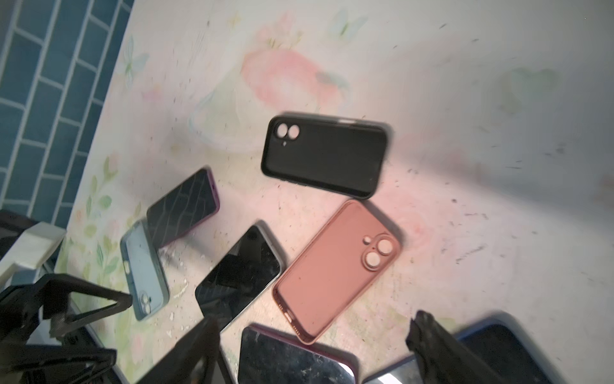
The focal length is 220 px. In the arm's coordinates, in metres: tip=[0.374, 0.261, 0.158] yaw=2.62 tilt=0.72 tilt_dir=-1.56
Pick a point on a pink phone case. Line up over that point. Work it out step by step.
Pink phone case: pixel (352, 248)
Where the gripper would land: (366, 270)
Offset right in the image ≈ -0.014 m
Offset up in the image ≈ 0.021 m
Image right, in the arm's axes = (cos(yaw), sin(yaw)) = (cos(2.62), sin(2.62)) = (-0.867, 0.498)
Image up, in the arm's axes = (-sin(yaw), cos(yaw)) = (-0.498, -0.867)
Move = offset right × image right + offset up × image up = -0.014 × (-0.867, 0.498) + 0.021 × (-0.498, -0.867) = (0.002, -0.025) m
Target = tip + move = (0.374, 0.261) + (0.002, -0.025) = (0.376, 0.236) m
Distance to move = √(0.002² + (-0.025)²) = 0.025 m
Lined up to begin with (within 0.02 m)? 0.025 ≥ 0.02, so no
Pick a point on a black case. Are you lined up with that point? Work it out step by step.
Black case: pixel (333, 159)
Where the gripper would land: (366, 270)
Offset right in the image ≈ -0.032 m
Offset up in the image ≈ 0.116 m
Image right, in the arm's axes = (cos(yaw), sin(yaw)) = (cos(2.62), sin(2.62)) = (-0.867, 0.498)
Image up, in the arm's axes = (-sin(yaw), cos(yaw)) = (-0.498, -0.867)
Move = offset right × image right + offset up × image up = -0.032 × (-0.867, 0.498) + 0.116 × (-0.498, -0.867) = (-0.030, -0.117) m
Target = tip + move = (0.374, 0.261) + (-0.030, -0.117) = (0.344, 0.144) m
Distance to move = √((-0.030)² + (-0.117)²) = 0.121 m
Lined up (within 0.02 m)? 0.121 ≥ 0.02, so no
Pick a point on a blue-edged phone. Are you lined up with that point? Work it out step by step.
Blue-edged phone: pixel (148, 285)
Where the gripper would land: (366, 270)
Offset right in the image ≈ -0.364 m
Offset up in the image ≈ -0.045 m
Image right, in the arm's axes = (cos(yaw), sin(yaw)) = (cos(2.62), sin(2.62)) = (-0.867, 0.498)
Image up, in the arm's axes = (-sin(yaw), cos(yaw)) = (-0.498, -0.867)
Move = offset right × image right + offset up × image up = -0.364 × (-0.867, 0.498) + (-0.045) × (-0.498, -0.867) = (0.338, -0.142) m
Target = tip + move = (0.374, 0.261) + (0.338, -0.142) = (0.712, 0.119) m
Distance to move = √(0.338² + (-0.142)²) = 0.367 m
Lined up (within 0.02 m)? 0.367 ≥ 0.02, so no
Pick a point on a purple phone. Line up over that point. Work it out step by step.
Purple phone: pixel (190, 203)
Where the gripper would land: (366, 270)
Offset right in the image ≈ -0.264 m
Offset up in the image ≈ 0.079 m
Image right, in the arm's axes = (cos(yaw), sin(yaw)) = (cos(2.62), sin(2.62)) = (-0.867, 0.498)
Image up, in the arm's axes = (-sin(yaw), cos(yaw)) = (-0.498, -0.867)
Move = offset right × image right + offset up × image up = -0.264 × (-0.867, 0.498) + 0.079 × (-0.498, -0.867) = (0.190, -0.200) m
Target = tip + move = (0.374, 0.261) + (0.190, -0.200) = (0.564, 0.061) m
Distance to move = √(0.190² + (-0.200)²) = 0.276 m
Lined up to begin with (within 0.02 m)? 0.276 ≥ 0.02, so no
